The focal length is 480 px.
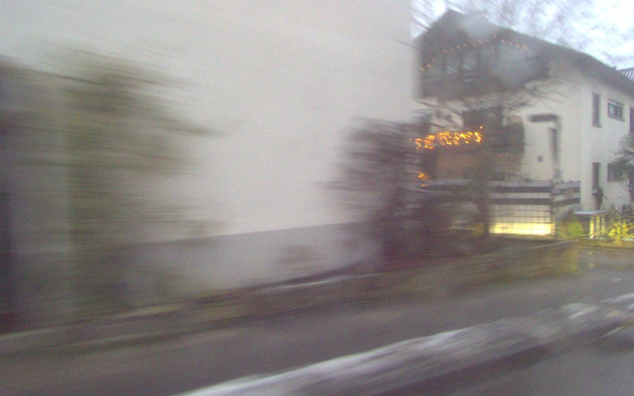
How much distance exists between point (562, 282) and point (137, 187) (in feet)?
23.8

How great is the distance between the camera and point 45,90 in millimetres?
4608

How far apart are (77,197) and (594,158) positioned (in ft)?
67.8

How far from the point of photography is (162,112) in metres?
5.13

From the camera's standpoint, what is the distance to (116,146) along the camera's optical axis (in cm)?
477

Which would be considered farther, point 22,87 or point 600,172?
point 600,172

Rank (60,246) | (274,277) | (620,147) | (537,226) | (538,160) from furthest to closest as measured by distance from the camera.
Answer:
(620,147), (538,160), (537,226), (274,277), (60,246)

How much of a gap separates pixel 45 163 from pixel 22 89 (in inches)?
29.1

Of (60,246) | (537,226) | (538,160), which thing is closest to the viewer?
(60,246)

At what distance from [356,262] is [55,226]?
444 cm

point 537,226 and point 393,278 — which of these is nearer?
point 393,278

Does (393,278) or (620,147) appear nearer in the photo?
(393,278)

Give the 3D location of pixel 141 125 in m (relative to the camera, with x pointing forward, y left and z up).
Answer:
(5.35, 1.95, 0.77)

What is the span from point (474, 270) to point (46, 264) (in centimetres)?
642

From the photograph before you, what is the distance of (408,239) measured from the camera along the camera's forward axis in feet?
27.1

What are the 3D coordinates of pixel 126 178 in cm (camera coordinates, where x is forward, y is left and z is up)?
(519, 206, 20)

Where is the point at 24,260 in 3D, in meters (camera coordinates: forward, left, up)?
(4.62, 2.84, -0.59)

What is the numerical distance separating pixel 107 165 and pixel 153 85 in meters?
0.90

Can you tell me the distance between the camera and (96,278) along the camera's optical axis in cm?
473

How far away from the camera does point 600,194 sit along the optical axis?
20.7m

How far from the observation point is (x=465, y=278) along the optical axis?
26.7ft

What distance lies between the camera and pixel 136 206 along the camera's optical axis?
190 inches

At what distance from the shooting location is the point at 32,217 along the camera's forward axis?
468 cm
